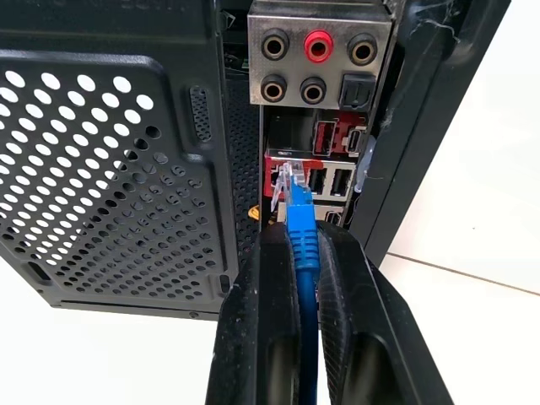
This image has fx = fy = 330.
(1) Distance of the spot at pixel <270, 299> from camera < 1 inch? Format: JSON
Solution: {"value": false}
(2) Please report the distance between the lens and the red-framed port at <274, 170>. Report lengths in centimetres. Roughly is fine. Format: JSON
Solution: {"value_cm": 13}
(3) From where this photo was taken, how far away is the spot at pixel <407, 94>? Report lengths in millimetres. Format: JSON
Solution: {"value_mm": 100}
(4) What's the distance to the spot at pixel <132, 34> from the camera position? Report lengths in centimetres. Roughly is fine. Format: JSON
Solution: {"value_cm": 9}
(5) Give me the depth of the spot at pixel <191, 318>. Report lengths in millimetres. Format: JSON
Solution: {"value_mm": 205}
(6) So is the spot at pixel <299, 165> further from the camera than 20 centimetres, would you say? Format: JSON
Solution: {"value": false}
